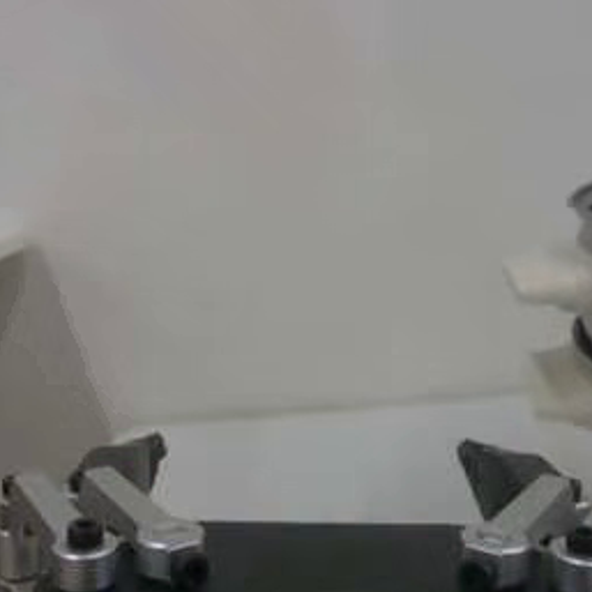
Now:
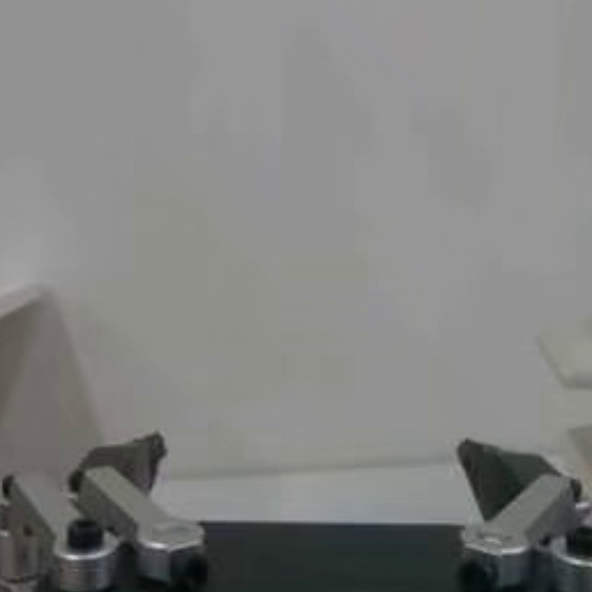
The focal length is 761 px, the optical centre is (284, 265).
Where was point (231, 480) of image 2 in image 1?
[219, 422]
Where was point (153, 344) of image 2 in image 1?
[140, 291]
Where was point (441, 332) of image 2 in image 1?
[421, 275]
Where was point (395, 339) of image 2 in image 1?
[376, 283]
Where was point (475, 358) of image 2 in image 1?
[455, 299]
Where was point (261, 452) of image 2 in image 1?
[248, 395]
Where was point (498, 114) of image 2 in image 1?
[476, 57]
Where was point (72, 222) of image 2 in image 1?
[57, 172]
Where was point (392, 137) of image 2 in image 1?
[372, 82]
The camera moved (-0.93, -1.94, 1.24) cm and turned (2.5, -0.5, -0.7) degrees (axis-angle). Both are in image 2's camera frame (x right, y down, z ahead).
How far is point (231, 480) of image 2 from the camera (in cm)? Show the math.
Match in image 1: (219, 422)
Lens distortion: small
Corrected for the turn = (219, 422) rotated by (-2.5, 0.5, 0.7) degrees = (223, 456)
Disparity in y = 456 − 480 = -24 px
Pixels from centre = 456 − 265 = 191 px
Depth = (focal length × move down − pixels from centre × move ahead) ÷ disparity = (761 × (-1.94) − 191 × 1.24) ÷ (-24) = (-1476.34 − 236.84) ÷ (-24) = -1713.18 ÷ (-24) = 71.4 cm
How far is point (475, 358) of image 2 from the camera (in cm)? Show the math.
Match in image 1: (455, 299)
Lens distortion: small
Corrected for the turn = (455, 299) rotated by (-2.5, 0.5, 0.7) degrees = (462, 335)
Disparity in y = 335 − 358 = -23 px
Pixels from centre = 335 − 265 = 70 px
Depth = (focal length × move down − pixels from centre × move ahead) ÷ disparity = (761 × (-1.94) − 70 × 1.24) ÷ (-23) = (-1476.34 − 86.8) ÷ (-23) = -1563.14 ÷ (-23) = 68.0 cm
